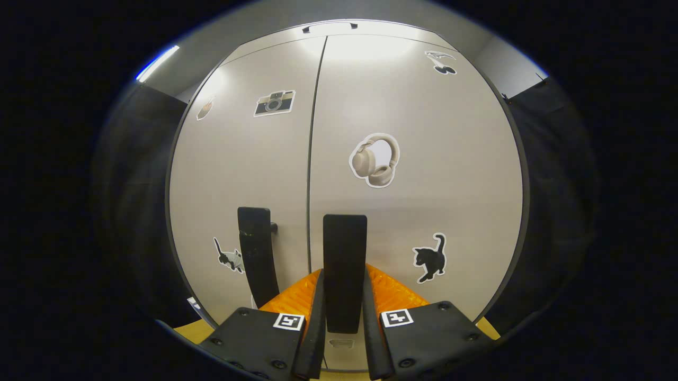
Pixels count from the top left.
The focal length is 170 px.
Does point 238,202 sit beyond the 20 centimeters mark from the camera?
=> No
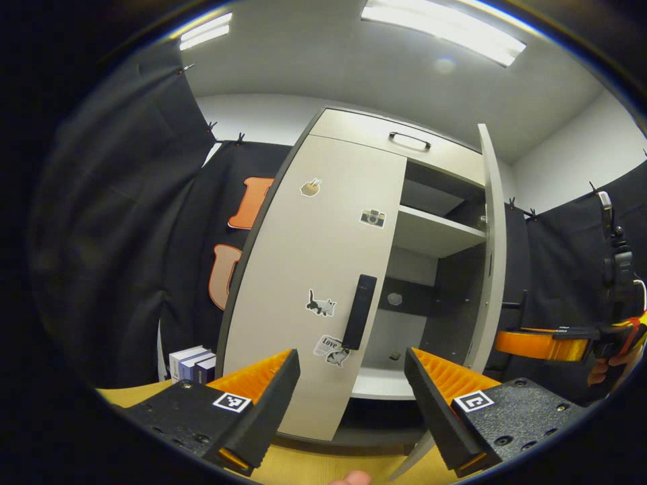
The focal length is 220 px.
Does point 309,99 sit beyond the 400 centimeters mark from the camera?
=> No
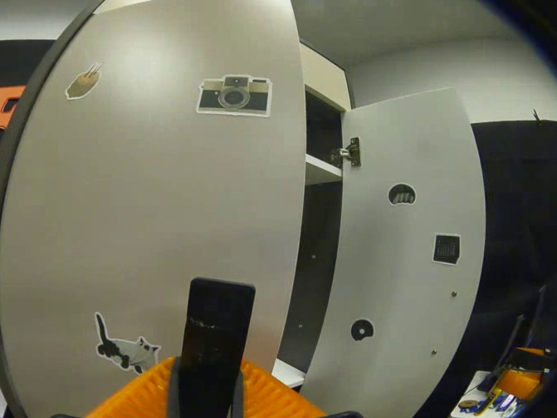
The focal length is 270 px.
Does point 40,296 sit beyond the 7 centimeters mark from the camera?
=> Yes
